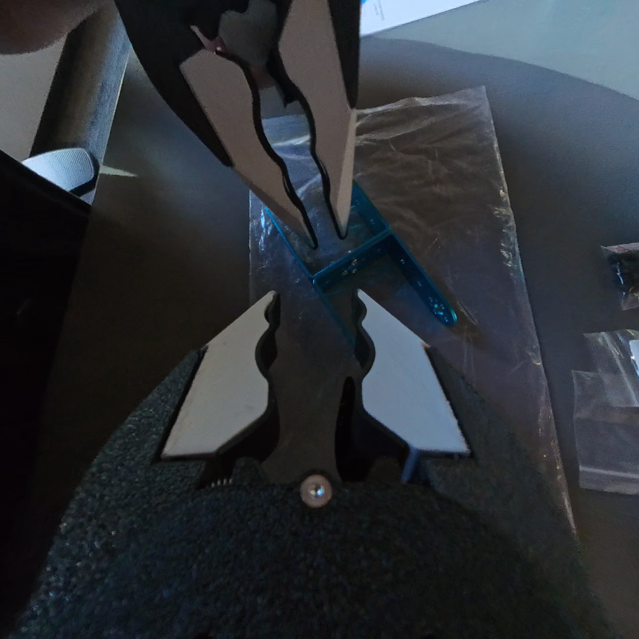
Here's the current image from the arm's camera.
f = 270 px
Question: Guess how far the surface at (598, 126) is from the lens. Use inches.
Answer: approximately 6.9 in

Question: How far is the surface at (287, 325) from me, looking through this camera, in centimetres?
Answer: approximately 18.0 cm

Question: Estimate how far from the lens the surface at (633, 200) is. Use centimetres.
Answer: approximately 16.3 cm

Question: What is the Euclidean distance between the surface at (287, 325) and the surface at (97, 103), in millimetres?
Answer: approximately 1868 mm

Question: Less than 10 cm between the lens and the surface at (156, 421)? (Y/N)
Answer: Y

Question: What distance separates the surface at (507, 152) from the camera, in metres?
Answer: approximately 0.181 m

